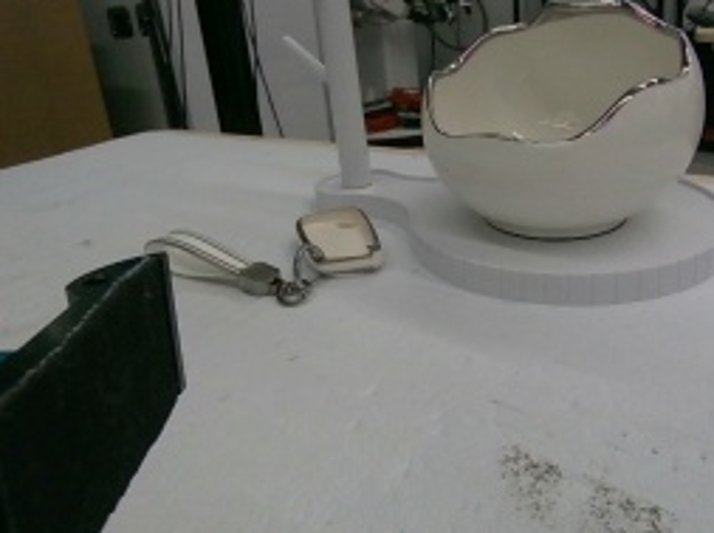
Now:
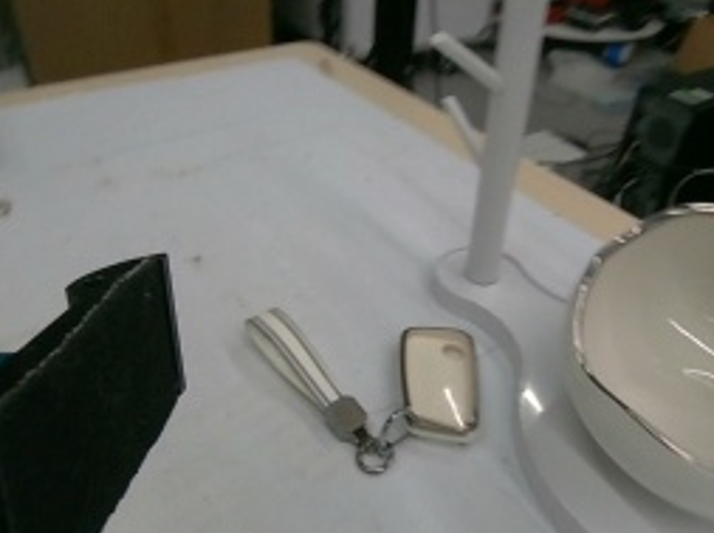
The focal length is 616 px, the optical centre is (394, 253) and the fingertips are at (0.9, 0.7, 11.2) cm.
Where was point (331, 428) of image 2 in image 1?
[249, 291]
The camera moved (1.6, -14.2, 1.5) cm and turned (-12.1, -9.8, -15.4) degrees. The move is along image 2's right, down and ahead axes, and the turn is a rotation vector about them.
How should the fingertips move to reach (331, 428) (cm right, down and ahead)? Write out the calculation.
In image 1: (249, 291)
Lens distortion: small
Corrected for the turn = (249, 291) rotated by (12.1, 9.8, 15.4) degrees = (367, 136)
Parallax in y = 136 − 428 = -292 px
Pixels from centre = 136 − 253 = -117 px
Depth = (focal length × move down − pixels from centre × move ahead) ÷ parallax = (616 × (-14.2) − (-117) × 1.5) ÷ (-292) = (-8747.2 − (-175.5)) ÷ (-292) = -8571.7 ÷ (-292) = 29.4 cm
Right of the camera = (x − centre x) × depth ÷ focal length = (331 − 394) × 29.4 ÷ 616 = -3.0 cm
Down from the camera = (y − centre y) × depth ÷ focal length = (428 − 253) × 29.4 ÷ 616 = 8.4 cm
From the fingertips = (right, down, depth) − fingertips = (-3.0, 8.4, 29.4) − (0.9, 0.7, 11.2) = (-3.9, 7.7, 18.2) cm
Is that point where the fingertips would close? no
